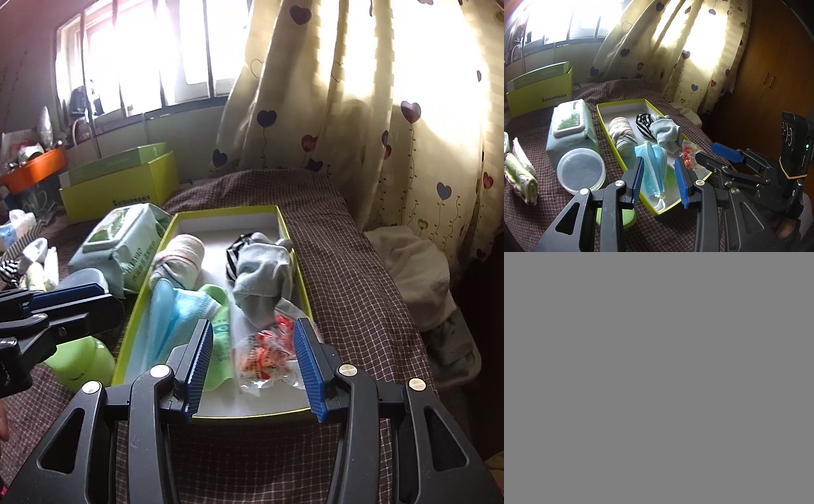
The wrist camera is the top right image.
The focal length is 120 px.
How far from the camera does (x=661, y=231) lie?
13.5cm

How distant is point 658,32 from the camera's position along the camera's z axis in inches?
16.97

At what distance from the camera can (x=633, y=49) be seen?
0.441 m

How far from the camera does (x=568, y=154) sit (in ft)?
0.436

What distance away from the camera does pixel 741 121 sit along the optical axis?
2.535ft

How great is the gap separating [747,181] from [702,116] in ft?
3.307

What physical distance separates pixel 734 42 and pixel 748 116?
56.7 centimetres

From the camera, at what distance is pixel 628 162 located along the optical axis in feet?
0.713

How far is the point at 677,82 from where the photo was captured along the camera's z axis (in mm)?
776

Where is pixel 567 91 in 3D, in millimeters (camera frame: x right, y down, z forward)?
(-289, -124, 282)

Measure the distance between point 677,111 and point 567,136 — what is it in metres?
0.362

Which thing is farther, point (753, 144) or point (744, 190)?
point (753, 144)

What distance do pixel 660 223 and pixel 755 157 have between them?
18.9cm

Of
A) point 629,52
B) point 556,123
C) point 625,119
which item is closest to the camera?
point 556,123

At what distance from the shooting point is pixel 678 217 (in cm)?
15.9

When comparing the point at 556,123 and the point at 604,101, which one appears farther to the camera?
the point at 604,101

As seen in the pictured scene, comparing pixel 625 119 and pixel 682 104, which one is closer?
pixel 625 119

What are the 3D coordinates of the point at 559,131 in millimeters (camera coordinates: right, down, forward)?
(-165, 2, 149)

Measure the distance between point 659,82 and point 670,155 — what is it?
1.721 feet

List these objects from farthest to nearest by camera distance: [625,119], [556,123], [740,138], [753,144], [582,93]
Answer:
[740,138] > [753,144] > [582,93] > [625,119] > [556,123]

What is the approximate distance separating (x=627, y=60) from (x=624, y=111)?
12.17 inches

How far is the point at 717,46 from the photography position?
23.60 inches

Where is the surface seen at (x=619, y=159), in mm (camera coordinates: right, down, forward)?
(-67, 51, 194)
